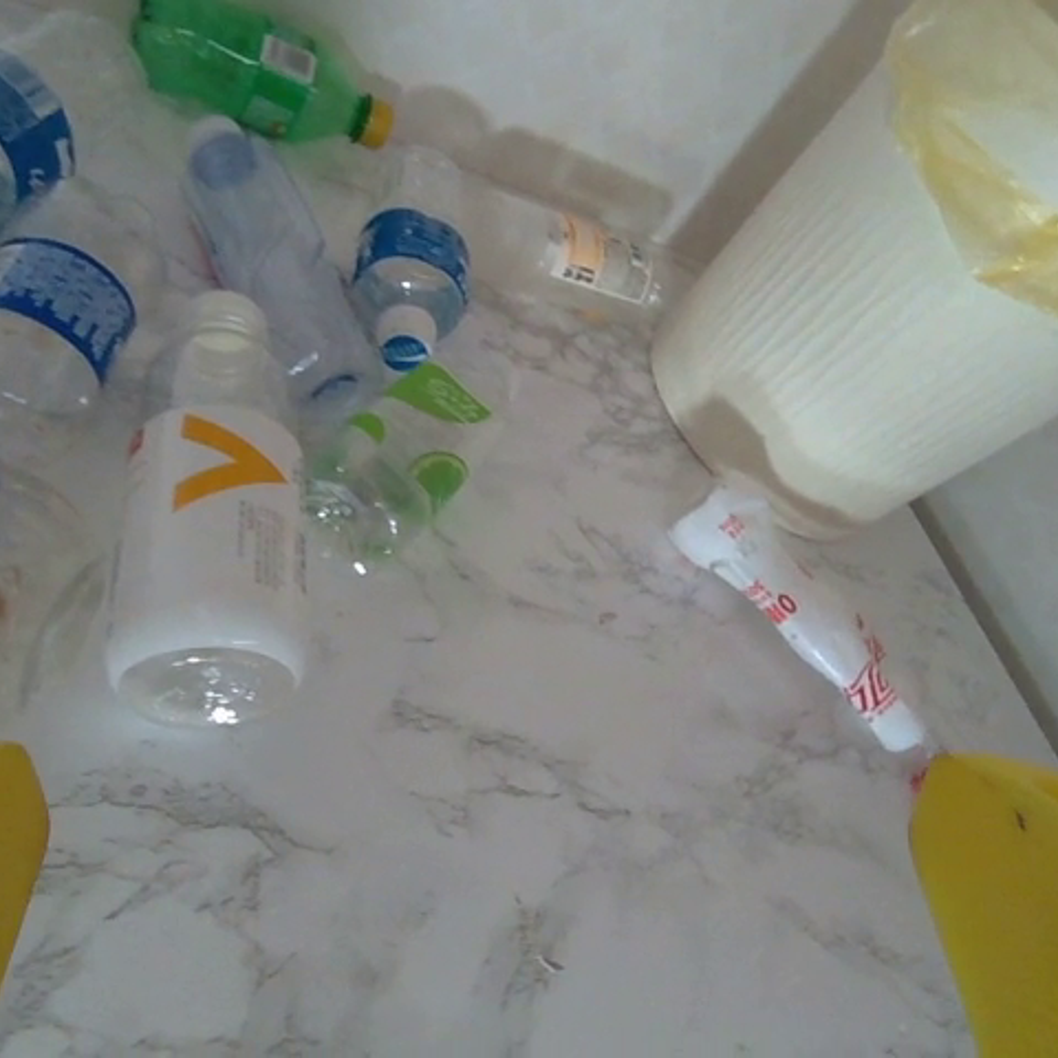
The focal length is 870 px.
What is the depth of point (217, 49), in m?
0.490
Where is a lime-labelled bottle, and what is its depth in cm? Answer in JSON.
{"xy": [406, 452], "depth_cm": 36.7}
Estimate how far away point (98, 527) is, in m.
0.336
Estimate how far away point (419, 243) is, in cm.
45.8
